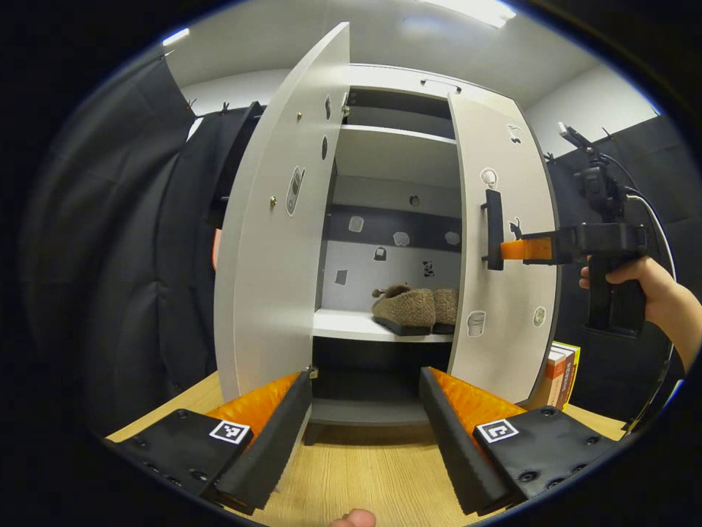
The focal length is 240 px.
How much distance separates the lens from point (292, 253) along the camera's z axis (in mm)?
228

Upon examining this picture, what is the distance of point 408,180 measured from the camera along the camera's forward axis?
65.8 cm

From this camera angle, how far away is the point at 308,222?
0.282 meters

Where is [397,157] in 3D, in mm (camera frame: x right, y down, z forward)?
(114, -306, 532)

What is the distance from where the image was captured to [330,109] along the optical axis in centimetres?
28.5

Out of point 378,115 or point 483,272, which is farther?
point 378,115

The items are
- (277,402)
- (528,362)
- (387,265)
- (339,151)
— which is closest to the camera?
(277,402)

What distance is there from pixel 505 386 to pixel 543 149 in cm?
59.8

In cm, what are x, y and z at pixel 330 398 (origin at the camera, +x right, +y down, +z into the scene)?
(-4.6, 32.2, 41.7)

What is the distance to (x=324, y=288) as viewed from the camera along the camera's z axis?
2.143 feet

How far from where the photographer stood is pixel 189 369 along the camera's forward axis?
689 mm

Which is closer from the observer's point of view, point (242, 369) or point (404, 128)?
point (242, 369)

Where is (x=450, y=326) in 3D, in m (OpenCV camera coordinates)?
(0.167, 0.120, 0.354)

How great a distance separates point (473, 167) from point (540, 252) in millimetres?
213

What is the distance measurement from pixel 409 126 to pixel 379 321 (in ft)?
2.030

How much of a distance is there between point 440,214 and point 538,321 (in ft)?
1.500

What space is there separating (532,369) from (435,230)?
0.505m

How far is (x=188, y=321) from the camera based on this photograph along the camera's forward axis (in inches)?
28.63

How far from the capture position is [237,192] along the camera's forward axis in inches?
4.76

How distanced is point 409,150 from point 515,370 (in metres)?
0.587

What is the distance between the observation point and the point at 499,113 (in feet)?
1.169

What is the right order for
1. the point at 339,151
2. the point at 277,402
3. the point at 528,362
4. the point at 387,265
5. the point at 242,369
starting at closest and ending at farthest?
the point at 277,402 → the point at 242,369 → the point at 528,362 → the point at 339,151 → the point at 387,265

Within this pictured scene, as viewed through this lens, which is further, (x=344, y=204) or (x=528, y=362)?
(x=344, y=204)
